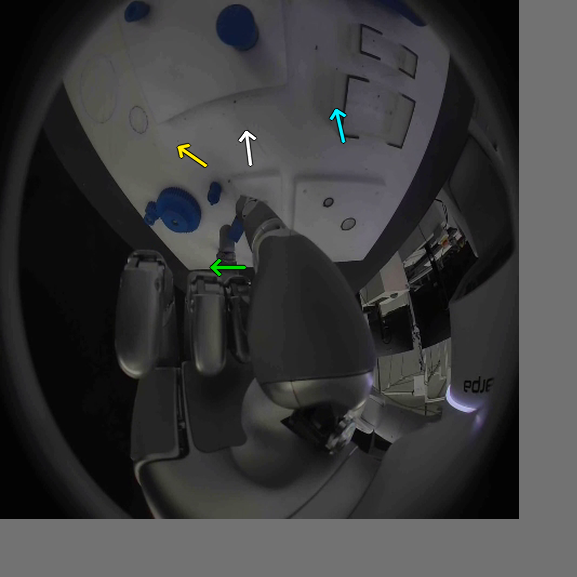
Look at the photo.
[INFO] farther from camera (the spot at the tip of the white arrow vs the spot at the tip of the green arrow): the spot at the tip of the green arrow
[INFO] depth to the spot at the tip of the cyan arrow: 3.2 in
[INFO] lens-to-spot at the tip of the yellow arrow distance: 4.5 in
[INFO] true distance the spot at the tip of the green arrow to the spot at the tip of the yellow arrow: 8.2 in
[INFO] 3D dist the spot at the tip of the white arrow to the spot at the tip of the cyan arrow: 3.1 in
